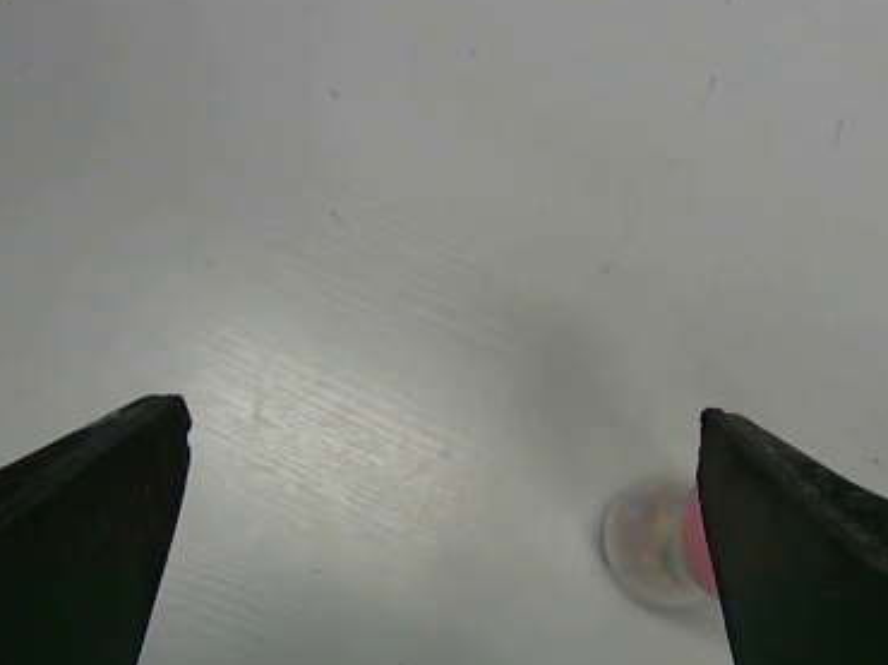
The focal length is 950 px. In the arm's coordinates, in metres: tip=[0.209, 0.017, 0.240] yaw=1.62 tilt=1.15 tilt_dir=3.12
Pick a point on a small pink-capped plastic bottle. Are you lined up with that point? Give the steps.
Small pink-capped plastic bottle: at (654, 522)
Spot straight below the gripper: (379, 516)
Offset right in the picture ≈ 0.092 m
Offset up in the picture ≈ -0.004 m
Picture right, in the arm's axes = (cos(yaw), sin(yaw)) = (cos(1.62), sin(1.62)) = (-0.049, 0.999)
Picture up, in the arm's axes = (-sin(yaw), cos(yaw)) = (-0.999, -0.049)
Move = offset right * picture right + offset up * picture up = 0.092 * (-0.049, 0.999) + (-0.004) * (-0.999, -0.049) = (-0.001, 0.092) m
Goal = tip + move = (0.209, 0.017) + (-0.001, 0.092) = (0.208, 0.109) m
Length of the move = sqrt((-0.001)^2 + 0.092^2) = 0.092 m
Lined up (within 0.02 m)? 0.092 >= 0.02, so no
